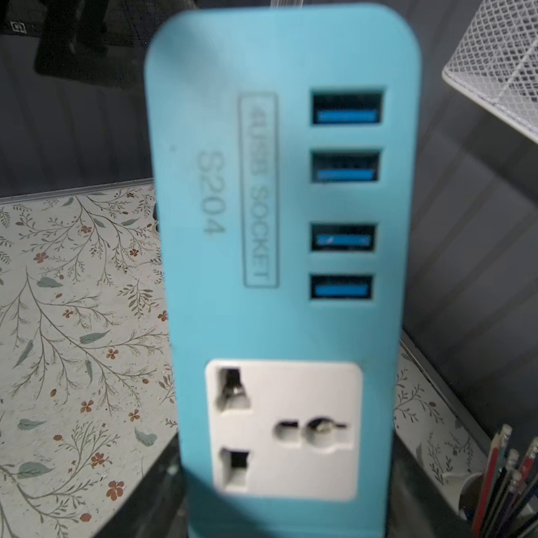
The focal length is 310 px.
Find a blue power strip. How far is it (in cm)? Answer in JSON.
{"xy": [284, 93], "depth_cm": 5.3}
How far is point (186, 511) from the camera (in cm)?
7.4
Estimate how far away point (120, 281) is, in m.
0.47
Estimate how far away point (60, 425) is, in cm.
34.2
